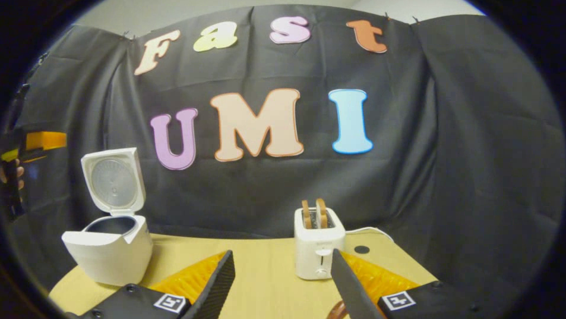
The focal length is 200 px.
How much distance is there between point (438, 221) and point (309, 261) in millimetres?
722

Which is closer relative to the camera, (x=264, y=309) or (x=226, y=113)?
(x=264, y=309)

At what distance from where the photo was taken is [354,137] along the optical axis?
74.6cm

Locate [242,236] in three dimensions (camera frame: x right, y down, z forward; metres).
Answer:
(-0.185, 0.385, 0.771)

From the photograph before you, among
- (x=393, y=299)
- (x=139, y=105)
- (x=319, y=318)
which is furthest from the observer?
(x=139, y=105)

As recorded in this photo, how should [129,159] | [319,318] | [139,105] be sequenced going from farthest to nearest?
[139,105] → [129,159] → [319,318]

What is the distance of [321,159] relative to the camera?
29.76 inches

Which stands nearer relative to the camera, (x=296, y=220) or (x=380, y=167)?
(x=296, y=220)

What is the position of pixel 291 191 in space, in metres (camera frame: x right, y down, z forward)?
(0.034, 0.150, 0.767)

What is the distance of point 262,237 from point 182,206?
39.9cm

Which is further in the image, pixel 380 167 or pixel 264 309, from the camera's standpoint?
pixel 380 167

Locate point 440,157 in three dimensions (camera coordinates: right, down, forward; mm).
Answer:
(761, -37, 692)

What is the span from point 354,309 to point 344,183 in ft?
2.323

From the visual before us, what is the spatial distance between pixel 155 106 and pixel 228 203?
0.616 metres

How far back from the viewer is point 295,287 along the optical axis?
392 millimetres

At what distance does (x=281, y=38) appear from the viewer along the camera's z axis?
0.737 m

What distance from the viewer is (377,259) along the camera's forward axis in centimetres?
48.1

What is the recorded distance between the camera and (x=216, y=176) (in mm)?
758

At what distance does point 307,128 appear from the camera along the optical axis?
0.751 meters

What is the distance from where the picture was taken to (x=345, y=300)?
0.283 ft

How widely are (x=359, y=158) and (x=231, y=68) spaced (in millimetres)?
696

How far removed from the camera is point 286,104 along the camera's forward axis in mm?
746

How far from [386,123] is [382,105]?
0.098 meters
